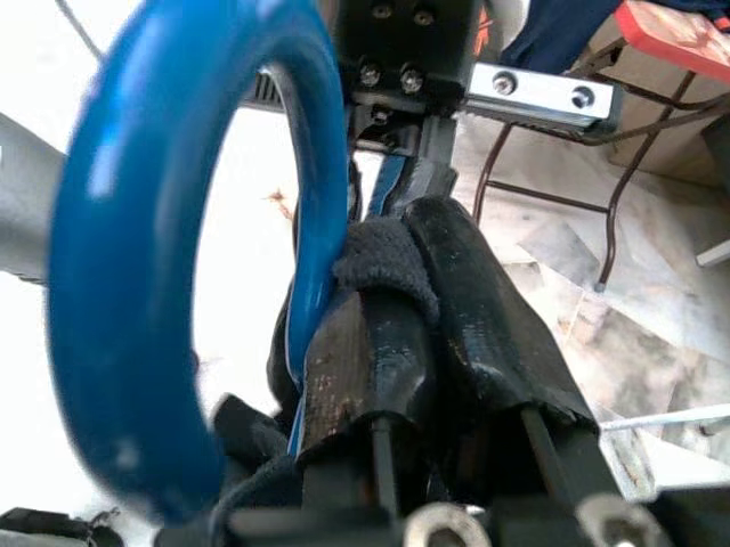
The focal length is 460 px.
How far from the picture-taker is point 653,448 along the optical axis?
3.504 feet

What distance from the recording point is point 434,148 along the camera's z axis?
142mm

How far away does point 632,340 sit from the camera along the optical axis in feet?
3.902

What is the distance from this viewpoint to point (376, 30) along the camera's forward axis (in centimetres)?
12.8

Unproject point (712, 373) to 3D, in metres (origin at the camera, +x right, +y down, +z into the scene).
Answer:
(0.929, 0.287, 1.238)

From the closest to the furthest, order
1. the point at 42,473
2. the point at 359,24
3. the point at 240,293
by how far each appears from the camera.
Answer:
the point at 359,24
the point at 42,473
the point at 240,293

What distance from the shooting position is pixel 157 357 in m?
0.061

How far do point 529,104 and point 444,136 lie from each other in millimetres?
26

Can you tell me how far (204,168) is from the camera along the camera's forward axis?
0.062m

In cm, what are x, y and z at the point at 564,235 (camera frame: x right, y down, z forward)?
(54.5, -8.4, 126.9)

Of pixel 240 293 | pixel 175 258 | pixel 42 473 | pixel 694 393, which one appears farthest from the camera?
pixel 694 393

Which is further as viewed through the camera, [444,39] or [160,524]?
[444,39]

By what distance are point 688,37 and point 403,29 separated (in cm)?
65.9

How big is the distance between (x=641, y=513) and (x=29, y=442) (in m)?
0.909

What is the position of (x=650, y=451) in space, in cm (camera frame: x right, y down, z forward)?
(65.6, 42.7, 106.1)

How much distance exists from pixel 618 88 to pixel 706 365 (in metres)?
1.429

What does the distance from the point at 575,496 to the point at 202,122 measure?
71 millimetres

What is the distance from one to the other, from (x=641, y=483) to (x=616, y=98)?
116.2 cm

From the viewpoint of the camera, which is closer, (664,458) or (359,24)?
(359,24)

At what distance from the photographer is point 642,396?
3.681 feet

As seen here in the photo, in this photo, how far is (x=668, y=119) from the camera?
1.066m

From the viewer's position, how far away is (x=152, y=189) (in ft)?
0.192

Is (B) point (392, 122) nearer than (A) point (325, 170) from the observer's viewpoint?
No
